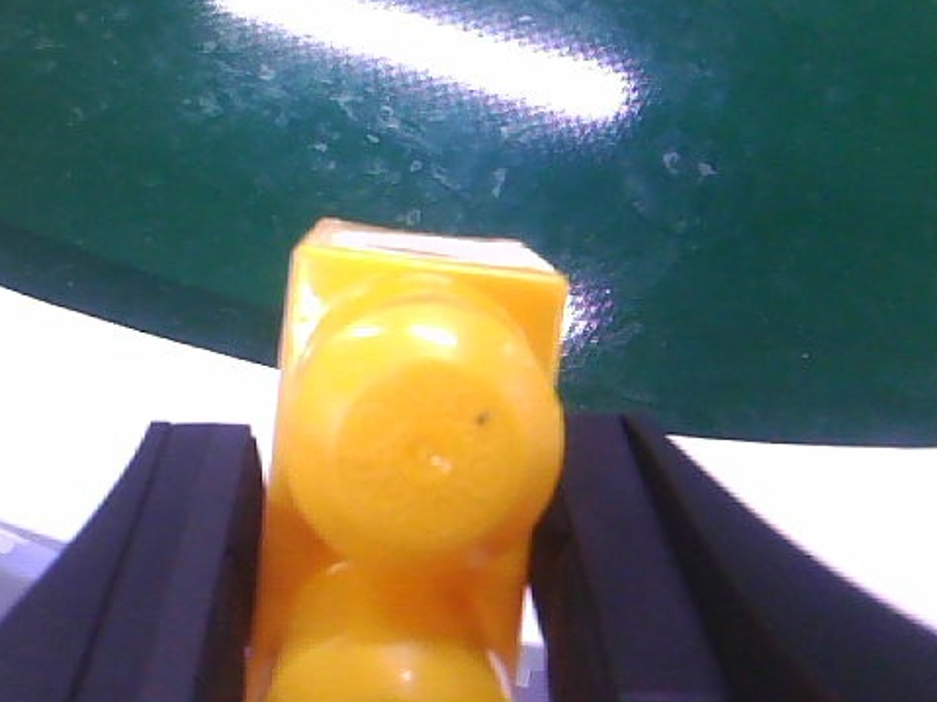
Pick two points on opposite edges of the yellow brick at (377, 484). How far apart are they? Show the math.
Actual size ≈ 2.9 cm
Opposite edges: (270, 473), (548, 504)
Size in the image = √((548 − 270)² + (504 − 473)²) = 280 px
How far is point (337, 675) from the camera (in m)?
0.092
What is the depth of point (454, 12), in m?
0.386
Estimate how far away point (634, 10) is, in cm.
39.4
